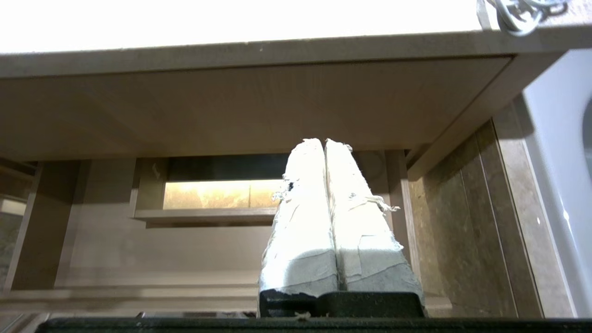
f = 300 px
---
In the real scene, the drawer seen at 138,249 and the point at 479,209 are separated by 31 in, point to point.
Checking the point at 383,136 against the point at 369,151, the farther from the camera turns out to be the point at 369,151.
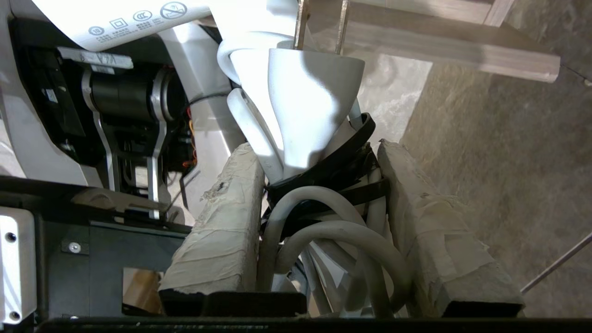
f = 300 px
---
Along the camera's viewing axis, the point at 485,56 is 10 in out.
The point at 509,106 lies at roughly 16 in from the camera.
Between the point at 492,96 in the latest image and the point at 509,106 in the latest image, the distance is 2 in.
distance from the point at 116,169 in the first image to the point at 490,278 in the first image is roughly 37 in
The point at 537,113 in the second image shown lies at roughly 14 in from the camera.
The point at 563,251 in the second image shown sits 12 in from the camera.
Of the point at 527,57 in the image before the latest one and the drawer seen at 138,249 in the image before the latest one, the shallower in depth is the point at 527,57 in the image before the latest one.
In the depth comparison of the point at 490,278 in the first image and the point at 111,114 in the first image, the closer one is the point at 111,114 in the first image.
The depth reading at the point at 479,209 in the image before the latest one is 22 in.
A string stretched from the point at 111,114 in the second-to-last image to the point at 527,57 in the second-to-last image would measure 23 in.
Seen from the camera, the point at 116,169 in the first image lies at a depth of 33 in.
